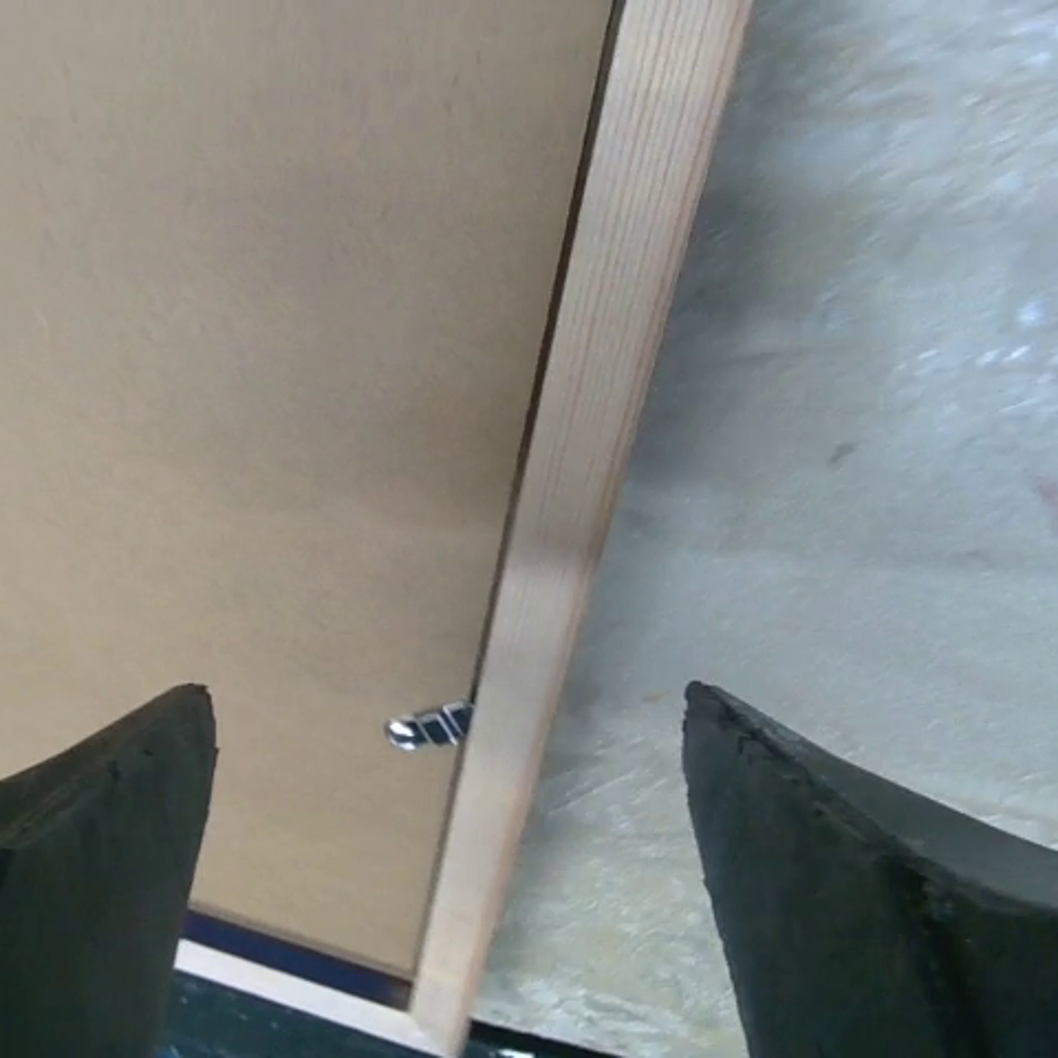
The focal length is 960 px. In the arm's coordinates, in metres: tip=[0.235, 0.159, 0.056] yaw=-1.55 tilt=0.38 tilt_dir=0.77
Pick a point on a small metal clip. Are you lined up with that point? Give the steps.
Small metal clip: at (439, 726)
Where the gripper would land: (492, 607)
Gap right in the picture ~ -0.014 m
Gap up in the picture ~ -0.044 m
Picture right, in the arm's axes = (cos(yaw), sin(yaw)) = (cos(-1.55), sin(-1.55)) = (0.021, -1.000)
Picture up, in the arm's axes = (-sin(yaw), cos(yaw)) = (1.000, 0.021)
Move = gap right * picture right + gap up * picture up = -0.014 * (0.021, -1.000) + (-0.044) * (1.000, 0.021) = (-0.044, 0.013) m
Target = tip + move = (0.235, 0.159) + (-0.044, 0.013) = (0.191, 0.172) m
Length of the move = sqrt((-0.044)**2 + 0.013**2) = 0.046 m
Lined up (within 0.02 m)? 0.046 >= 0.02, so no
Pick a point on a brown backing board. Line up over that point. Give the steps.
Brown backing board: at (31, 296)
Where the gripper would land: (492, 607)
Gap right in the picture ~ -0.090 m
Gap up in the picture ~ 0.047 m
Picture right, in the arm's axes = (cos(yaw), sin(yaw)) = (cos(-1.55), sin(-1.55)) = (0.021, -1.000)
Picture up, in the arm's axes = (-sin(yaw), cos(yaw)) = (1.000, 0.021)
Move = gap right * picture right + gap up * picture up = -0.090 * (0.021, -1.000) + 0.047 * (1.000, 0.021) = (0.045, 0.091) m
Target = tip + move = (0.235, 0.159) + (0.045, 0.091) = (0.280, 0.250) m
Length of the move = sqrt(0.045**2 + 0.091**2) = 0.102 m
Lined up to begin with (within 0.02 m)? 0.102 >= 0.02, so no
